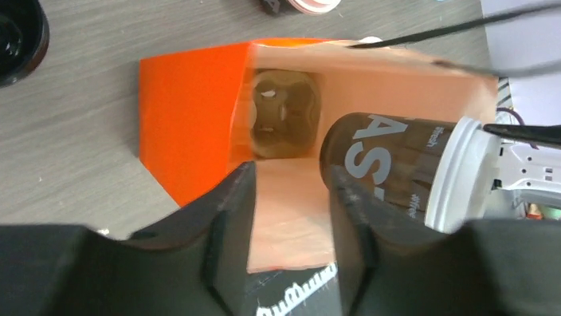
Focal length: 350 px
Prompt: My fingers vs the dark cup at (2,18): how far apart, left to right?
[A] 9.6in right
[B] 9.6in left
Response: B

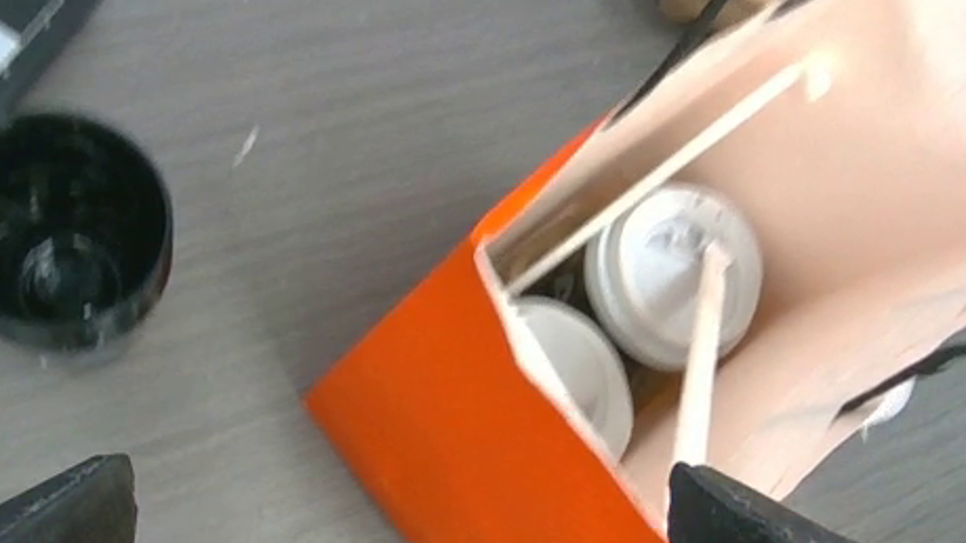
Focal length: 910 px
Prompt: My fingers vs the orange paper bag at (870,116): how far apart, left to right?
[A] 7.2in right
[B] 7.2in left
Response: A

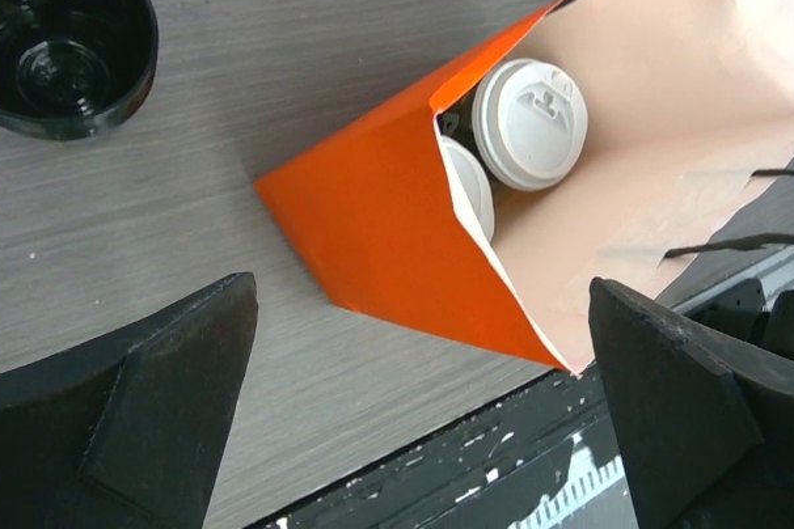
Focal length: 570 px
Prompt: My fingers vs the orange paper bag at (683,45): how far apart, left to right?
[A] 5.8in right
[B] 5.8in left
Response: A

